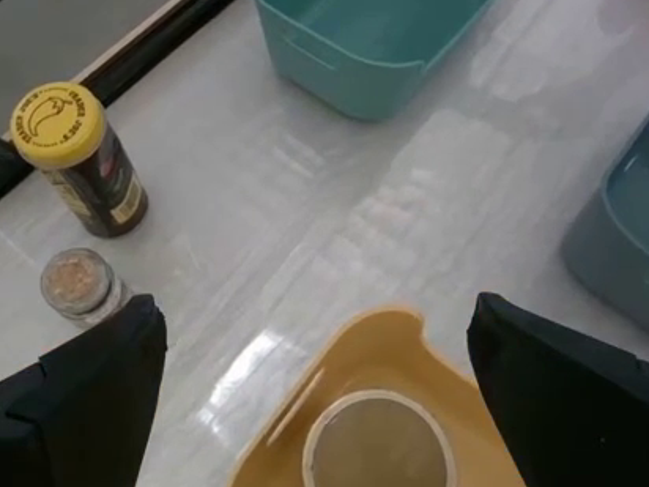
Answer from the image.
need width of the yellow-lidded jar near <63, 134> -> 0.05 m
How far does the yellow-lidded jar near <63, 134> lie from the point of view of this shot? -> 0.27 m
